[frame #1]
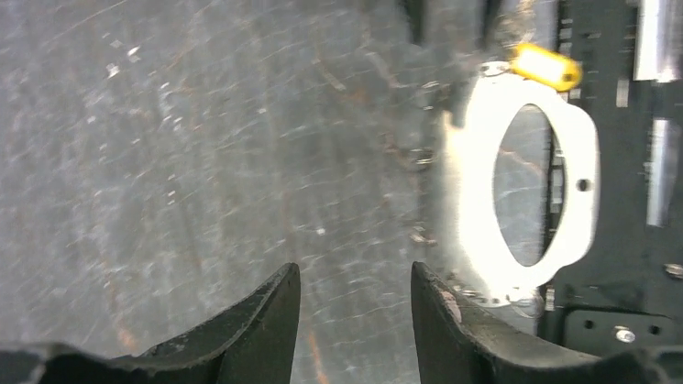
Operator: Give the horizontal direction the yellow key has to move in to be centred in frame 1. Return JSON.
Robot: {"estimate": "left"}
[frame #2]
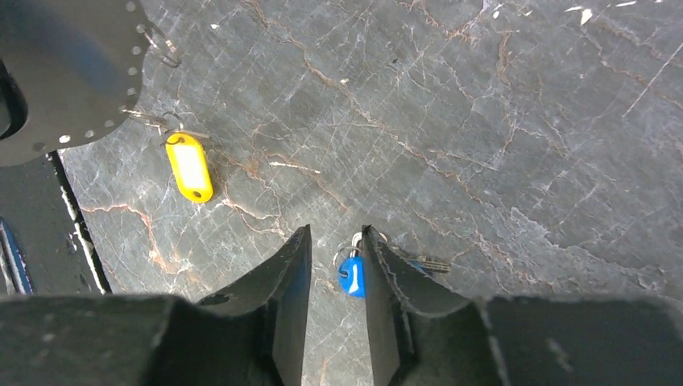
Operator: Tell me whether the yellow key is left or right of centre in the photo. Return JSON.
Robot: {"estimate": "left"}
